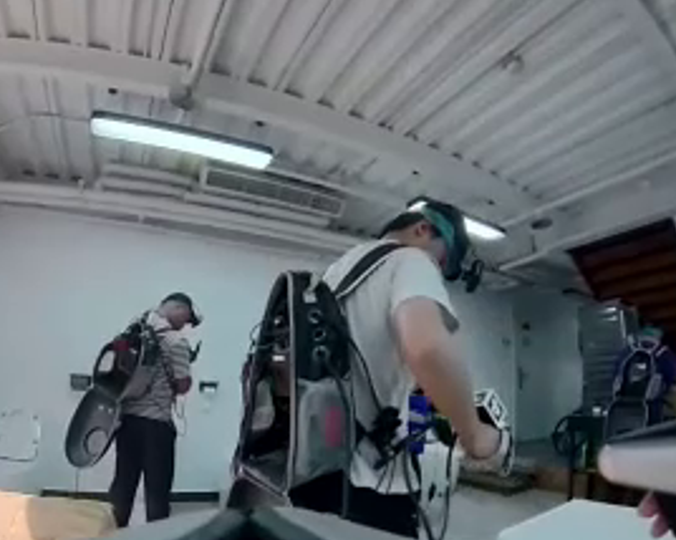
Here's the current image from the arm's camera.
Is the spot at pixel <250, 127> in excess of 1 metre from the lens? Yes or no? Yes.
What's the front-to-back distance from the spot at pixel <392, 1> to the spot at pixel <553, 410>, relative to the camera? 3.81 metres.
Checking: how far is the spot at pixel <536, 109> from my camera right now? 2.57 metres.
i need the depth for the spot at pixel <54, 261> 2.67 metres.
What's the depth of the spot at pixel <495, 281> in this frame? 5.08 metres.
